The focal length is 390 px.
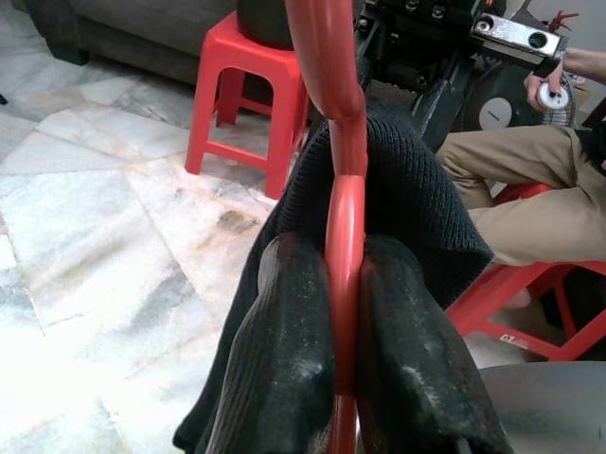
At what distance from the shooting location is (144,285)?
0.89 m

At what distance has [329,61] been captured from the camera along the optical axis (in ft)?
0.21

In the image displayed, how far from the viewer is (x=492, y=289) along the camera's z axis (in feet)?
2.85

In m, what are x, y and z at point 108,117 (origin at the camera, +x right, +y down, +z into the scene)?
(-0.647, -0.361, 1.238)

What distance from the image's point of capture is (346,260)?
8.2 cm

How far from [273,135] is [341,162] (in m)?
1.04

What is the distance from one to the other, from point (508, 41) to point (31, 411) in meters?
0.88

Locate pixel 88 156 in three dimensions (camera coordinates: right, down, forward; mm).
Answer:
(-633, -208, 1101)

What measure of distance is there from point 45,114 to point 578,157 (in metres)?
1.45

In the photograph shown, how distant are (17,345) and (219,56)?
78.5cm

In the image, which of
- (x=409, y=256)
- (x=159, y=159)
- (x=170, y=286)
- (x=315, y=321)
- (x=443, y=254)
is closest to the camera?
(x=315, y=321)

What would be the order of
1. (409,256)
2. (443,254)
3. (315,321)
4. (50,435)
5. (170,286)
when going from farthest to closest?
(170,286) > (50,435) > (443,254) > (409,256) > (315,321)

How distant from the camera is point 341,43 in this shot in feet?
0.20

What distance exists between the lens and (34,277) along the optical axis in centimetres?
83.3

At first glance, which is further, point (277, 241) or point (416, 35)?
point (416, 35)

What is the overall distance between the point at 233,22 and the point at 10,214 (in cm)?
74.4

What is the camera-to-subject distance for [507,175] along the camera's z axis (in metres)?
0.91

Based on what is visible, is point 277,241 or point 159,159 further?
point 159,159

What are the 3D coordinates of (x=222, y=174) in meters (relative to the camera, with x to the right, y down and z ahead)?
(-0.264, -0.169, 1.205)

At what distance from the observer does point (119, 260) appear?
913mm

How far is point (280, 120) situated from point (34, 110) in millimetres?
782

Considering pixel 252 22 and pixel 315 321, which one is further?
pixel 252 22

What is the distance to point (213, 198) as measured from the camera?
3.695 ft
